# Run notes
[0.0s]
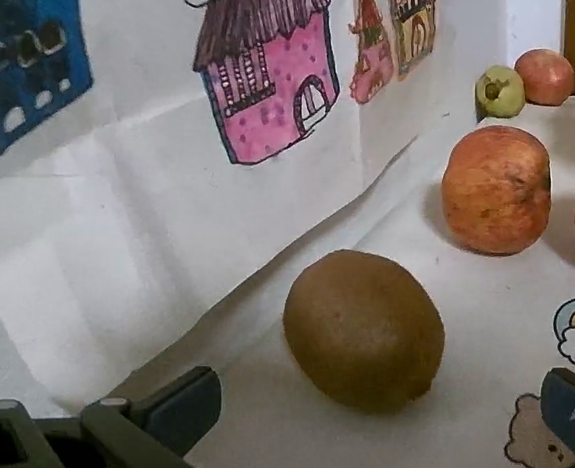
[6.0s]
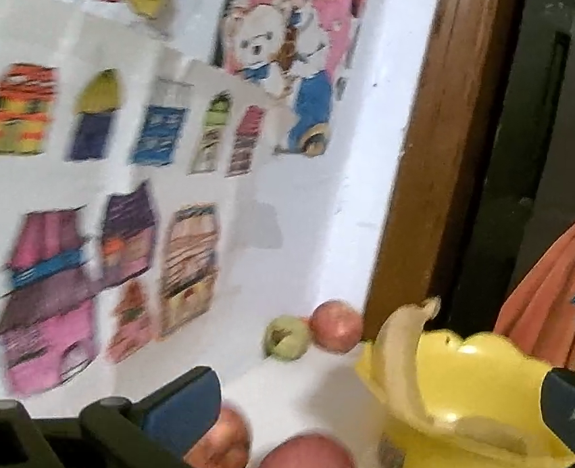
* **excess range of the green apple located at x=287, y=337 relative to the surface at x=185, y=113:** 21 cm
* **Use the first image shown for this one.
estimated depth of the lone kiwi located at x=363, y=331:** 16 cm
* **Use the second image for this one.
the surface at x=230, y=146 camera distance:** 41 cm
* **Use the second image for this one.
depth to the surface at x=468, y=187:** 75 cm
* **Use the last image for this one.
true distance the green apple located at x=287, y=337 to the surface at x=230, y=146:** 24 cm
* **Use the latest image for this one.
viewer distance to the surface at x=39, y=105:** 24 cm
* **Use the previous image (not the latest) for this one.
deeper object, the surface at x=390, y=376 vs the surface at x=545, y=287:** the surface at x=545, y=287
